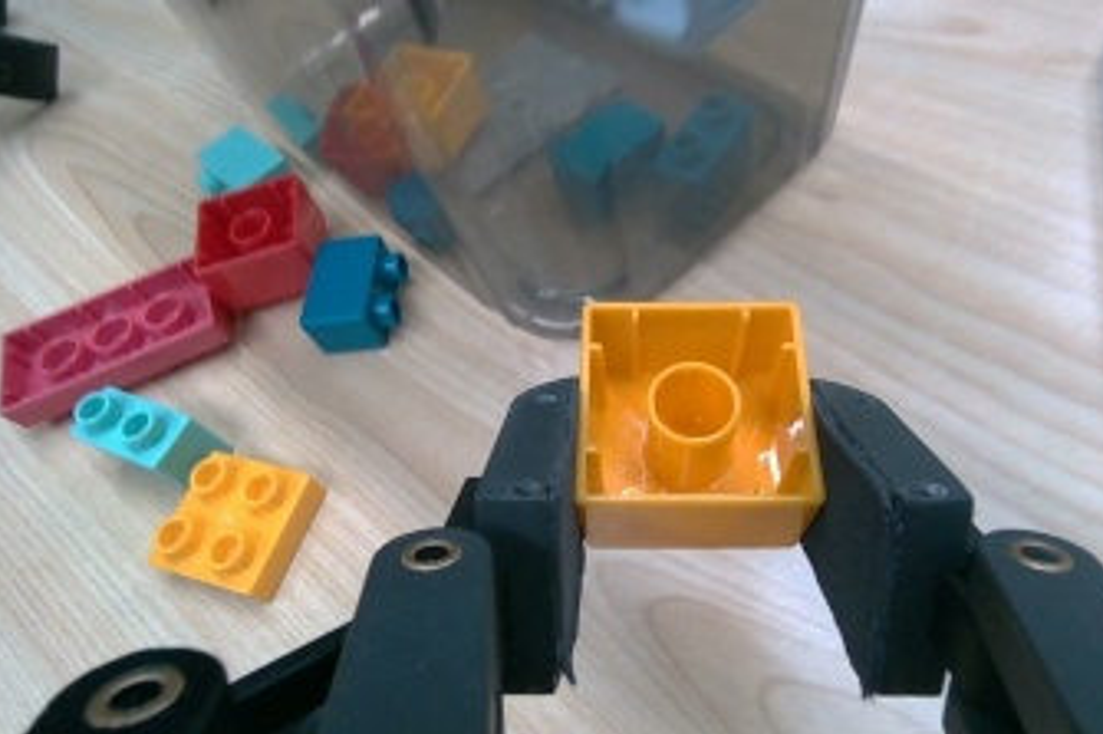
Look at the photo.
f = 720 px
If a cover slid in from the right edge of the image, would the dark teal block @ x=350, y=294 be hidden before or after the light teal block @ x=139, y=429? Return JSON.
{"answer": "before"}
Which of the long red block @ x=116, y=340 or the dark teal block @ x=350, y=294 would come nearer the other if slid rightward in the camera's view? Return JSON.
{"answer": "the long red block"}
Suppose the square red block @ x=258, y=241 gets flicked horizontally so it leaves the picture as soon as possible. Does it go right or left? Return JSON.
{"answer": "left"}
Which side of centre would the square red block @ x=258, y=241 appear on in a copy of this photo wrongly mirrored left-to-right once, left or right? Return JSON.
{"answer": "right"}
